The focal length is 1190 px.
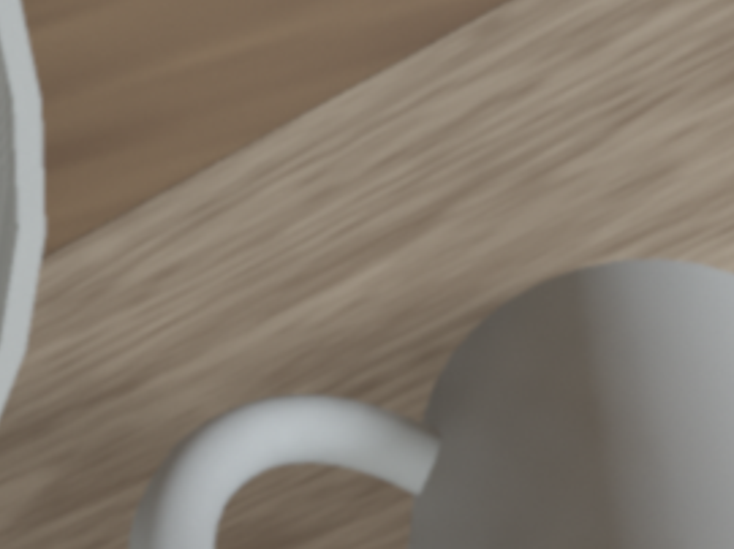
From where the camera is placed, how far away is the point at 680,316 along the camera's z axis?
0.560ft

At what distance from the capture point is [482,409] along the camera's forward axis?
17.1 centimetres

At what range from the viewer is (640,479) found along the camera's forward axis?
136mm

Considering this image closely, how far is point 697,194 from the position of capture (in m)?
0.184

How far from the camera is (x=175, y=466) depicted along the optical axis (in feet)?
0.506

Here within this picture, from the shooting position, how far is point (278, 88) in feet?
0.606

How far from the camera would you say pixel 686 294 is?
17.8cm

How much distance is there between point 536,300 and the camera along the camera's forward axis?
18.8 cm

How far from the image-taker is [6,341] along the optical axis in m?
0.149
